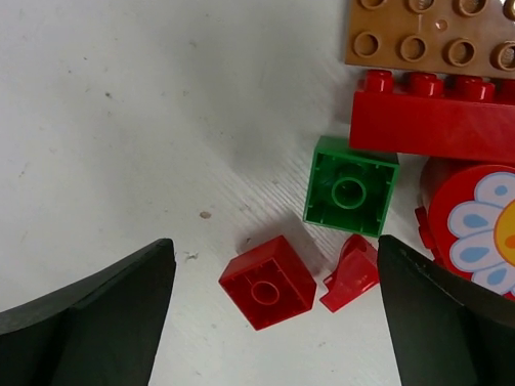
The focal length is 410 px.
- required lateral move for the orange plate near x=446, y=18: right
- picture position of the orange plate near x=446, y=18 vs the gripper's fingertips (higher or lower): higher
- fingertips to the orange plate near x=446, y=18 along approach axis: 49 millimetres
